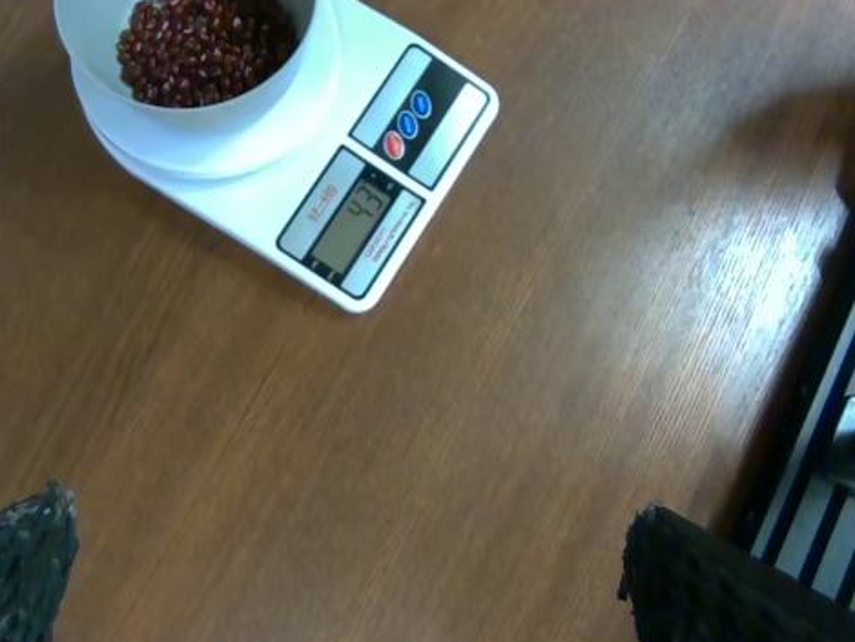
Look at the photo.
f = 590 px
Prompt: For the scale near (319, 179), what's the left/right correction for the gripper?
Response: left 2.2cm

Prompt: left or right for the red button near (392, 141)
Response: right

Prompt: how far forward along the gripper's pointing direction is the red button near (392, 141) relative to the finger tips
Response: around 26.9cm

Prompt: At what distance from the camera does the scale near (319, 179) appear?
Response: around 32.1cm

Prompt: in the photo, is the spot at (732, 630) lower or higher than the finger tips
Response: lower

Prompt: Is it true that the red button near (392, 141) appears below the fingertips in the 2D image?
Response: no

